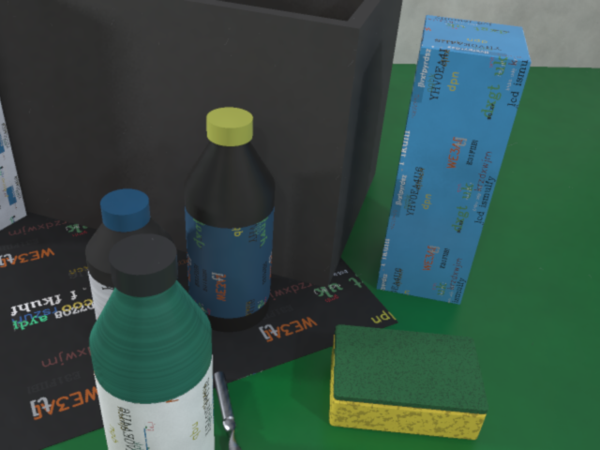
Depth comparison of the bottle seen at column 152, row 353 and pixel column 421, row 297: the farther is pixel column 421, row 297.
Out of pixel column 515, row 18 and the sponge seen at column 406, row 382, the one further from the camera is pixel column 515, row 18.
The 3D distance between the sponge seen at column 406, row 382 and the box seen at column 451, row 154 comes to six inches.
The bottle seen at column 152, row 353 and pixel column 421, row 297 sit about twelve inches from each other.
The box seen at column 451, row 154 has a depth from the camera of eighteen inches.
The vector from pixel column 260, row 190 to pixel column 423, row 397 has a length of seven inches.
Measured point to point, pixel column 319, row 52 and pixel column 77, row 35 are seven inches apart.
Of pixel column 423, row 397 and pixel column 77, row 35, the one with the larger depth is pixel column 77, row 35.
